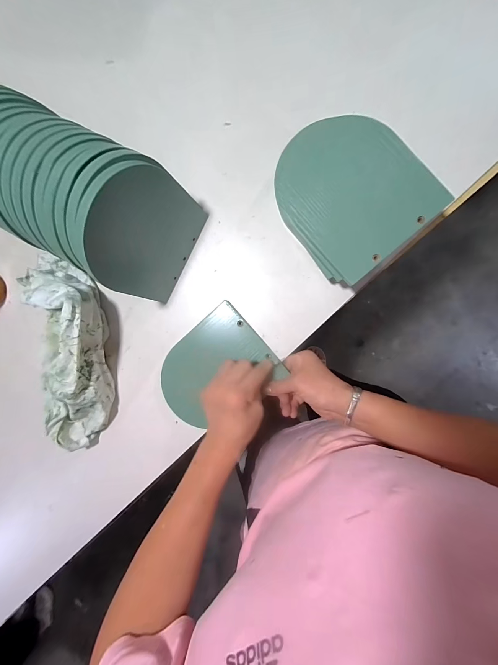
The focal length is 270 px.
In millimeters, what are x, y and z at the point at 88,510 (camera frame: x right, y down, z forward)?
(-314, 349, 530)

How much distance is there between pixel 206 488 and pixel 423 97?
60.1 centimetres

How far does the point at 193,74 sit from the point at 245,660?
0.64 metres

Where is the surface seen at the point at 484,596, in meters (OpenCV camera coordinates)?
(0.125, 0.140, 0.143)

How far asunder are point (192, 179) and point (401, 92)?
1.055 ft

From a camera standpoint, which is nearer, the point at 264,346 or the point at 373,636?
the point at 373,636

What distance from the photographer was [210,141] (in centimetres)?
39.7

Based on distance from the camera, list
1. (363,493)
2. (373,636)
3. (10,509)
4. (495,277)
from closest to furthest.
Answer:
(373,636) < (363,493) < (10,509) < (495,277)

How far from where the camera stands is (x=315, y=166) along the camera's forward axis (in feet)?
1.07

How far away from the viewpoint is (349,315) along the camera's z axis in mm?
1131

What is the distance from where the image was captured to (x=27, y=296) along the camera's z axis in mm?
359

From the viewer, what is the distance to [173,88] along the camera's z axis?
39.8 centimetres

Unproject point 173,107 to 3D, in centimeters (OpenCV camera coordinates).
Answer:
(-11.1, -33.0, 39.6)

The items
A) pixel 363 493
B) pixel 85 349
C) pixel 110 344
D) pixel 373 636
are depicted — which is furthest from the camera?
pixel 110 344

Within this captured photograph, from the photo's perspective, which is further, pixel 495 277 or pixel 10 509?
pixel 495 277

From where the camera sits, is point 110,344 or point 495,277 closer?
point 110,344

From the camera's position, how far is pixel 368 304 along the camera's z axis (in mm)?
1142

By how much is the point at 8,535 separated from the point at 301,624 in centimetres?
63.7

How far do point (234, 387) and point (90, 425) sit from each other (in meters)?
0.26

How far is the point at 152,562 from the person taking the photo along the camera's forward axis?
284 mm

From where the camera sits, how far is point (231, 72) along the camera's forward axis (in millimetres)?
398

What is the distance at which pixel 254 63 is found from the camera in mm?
395

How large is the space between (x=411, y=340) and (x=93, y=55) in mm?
1324
